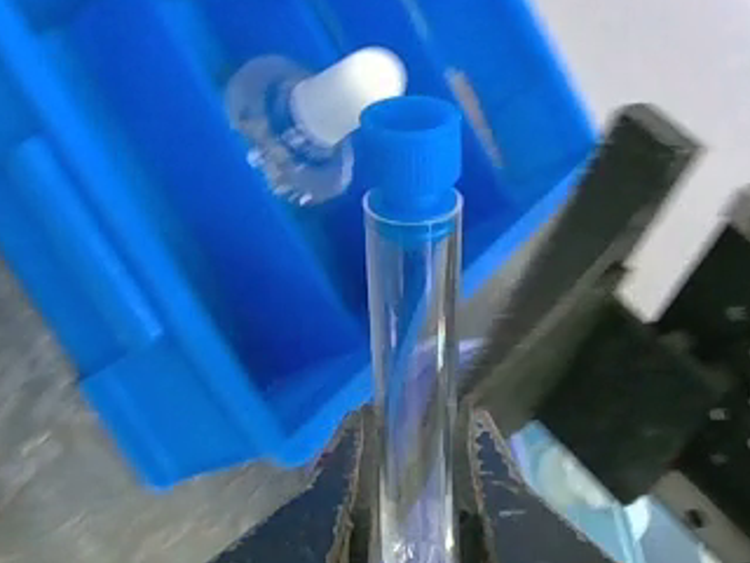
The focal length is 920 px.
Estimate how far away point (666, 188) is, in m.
0.22
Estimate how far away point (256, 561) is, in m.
0.09
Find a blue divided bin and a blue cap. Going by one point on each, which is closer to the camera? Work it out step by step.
Blue divided bin: at (237, 374), depth ≈ 30.6 cm
Blue cap: at (408, 141), depth ≈ 11.1 cm
Compare the depths: 11.1 < 30.6
Closer: blue cap
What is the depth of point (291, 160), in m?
0.39
